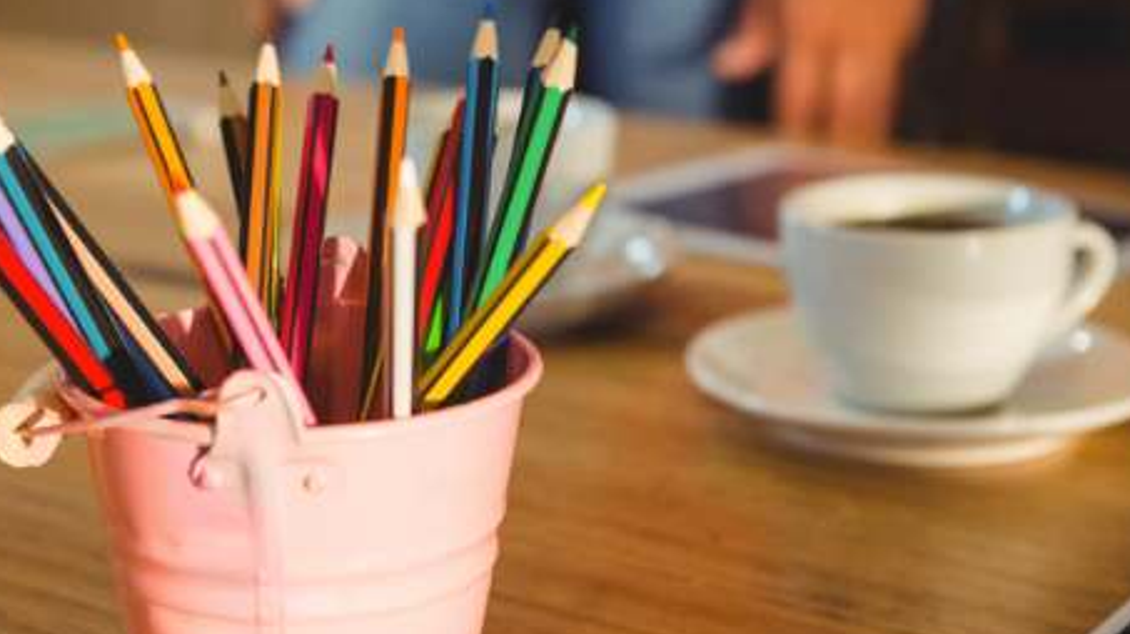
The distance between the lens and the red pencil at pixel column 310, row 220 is 76.5 centimetres.
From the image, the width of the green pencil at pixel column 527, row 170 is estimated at 0.8 centimetres.
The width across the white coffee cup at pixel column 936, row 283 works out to 8.3 centimetres.
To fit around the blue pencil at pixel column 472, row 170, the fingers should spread 0.8 centimetres.
